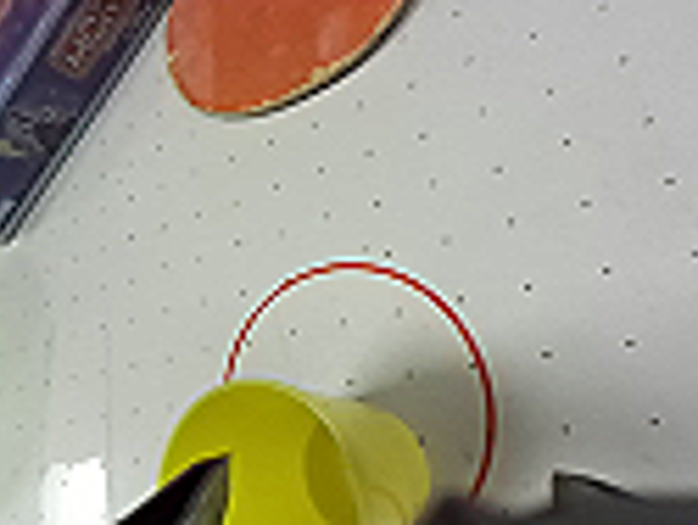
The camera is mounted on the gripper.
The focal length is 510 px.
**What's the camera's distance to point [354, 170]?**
Its depth is about 0.238 m.

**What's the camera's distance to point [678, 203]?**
Its depth is about 0.179 m.

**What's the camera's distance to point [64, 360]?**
Its depth is about 0.299 m.

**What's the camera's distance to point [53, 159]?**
Its depth is about 0.333 m.

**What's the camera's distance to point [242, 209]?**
Its depth is about 0.263 m.

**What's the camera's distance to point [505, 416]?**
Its depth is about 0.187 m.

